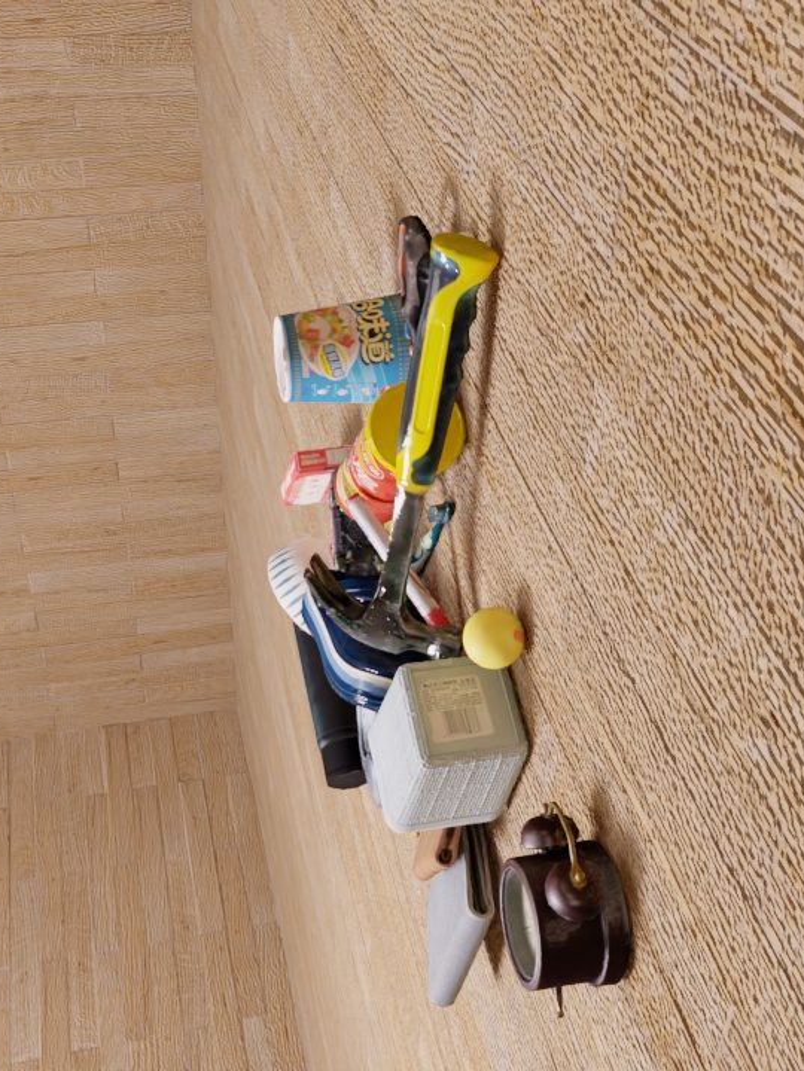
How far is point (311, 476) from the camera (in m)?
1.429
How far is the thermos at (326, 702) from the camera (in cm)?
159.0
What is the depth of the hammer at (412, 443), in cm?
93.5
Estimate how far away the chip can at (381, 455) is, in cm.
107.3
